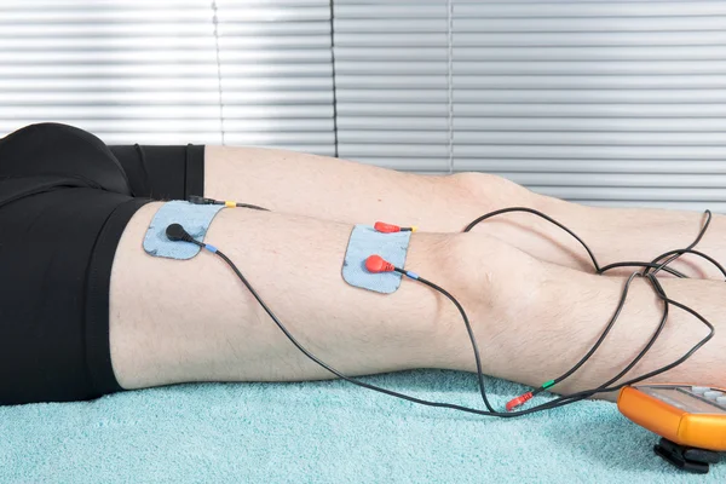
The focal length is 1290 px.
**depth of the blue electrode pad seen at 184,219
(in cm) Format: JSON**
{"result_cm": 102.9}

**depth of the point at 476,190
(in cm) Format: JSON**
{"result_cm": 121.2}

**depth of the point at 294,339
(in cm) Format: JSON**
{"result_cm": 100.9}

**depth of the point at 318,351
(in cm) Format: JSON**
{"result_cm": 102.3}

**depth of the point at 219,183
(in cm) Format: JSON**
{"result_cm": 119.2}

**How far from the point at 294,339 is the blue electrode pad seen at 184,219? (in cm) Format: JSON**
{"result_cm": 13.1}

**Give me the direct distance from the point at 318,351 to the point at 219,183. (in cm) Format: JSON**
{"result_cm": 24.1}

